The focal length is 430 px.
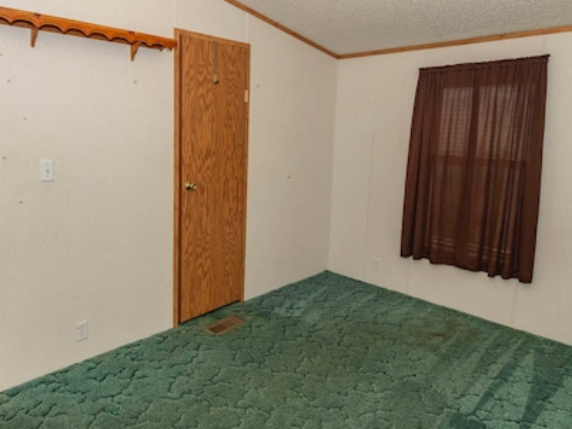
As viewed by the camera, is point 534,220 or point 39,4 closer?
point 39,4

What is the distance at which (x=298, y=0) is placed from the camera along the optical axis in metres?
3.00

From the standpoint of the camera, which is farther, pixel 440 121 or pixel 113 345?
pixel 440 121

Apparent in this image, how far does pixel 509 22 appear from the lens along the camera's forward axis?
9.91 feet

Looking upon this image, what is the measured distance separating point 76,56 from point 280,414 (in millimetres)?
2277

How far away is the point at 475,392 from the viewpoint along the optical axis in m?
2.62

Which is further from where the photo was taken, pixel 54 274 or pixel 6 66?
pixel 54 274

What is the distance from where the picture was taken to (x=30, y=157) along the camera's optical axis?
7.29 feet

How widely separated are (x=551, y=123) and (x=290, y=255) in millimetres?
2307

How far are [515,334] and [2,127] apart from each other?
3692mm

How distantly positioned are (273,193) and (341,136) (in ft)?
3.39

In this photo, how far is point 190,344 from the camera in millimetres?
2949

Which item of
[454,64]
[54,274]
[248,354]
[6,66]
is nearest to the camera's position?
[6,66]

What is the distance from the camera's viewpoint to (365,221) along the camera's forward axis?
425 cm

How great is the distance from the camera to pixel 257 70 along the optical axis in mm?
3431

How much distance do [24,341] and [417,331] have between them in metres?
2.67

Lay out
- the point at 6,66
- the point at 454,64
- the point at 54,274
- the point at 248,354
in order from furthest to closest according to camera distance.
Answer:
the point at 454,64 > the point at 248,354 > the point at 54,274 > the point at 6,66

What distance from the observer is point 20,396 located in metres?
2.25

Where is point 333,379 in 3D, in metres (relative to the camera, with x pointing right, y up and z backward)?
(0.27, -0.98, -2.65)

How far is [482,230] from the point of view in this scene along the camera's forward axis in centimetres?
348

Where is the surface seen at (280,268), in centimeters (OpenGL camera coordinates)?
(-7, -50, -404)

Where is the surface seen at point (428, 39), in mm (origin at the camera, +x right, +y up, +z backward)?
(1135, 1420, -3498)

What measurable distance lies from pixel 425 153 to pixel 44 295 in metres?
3.01
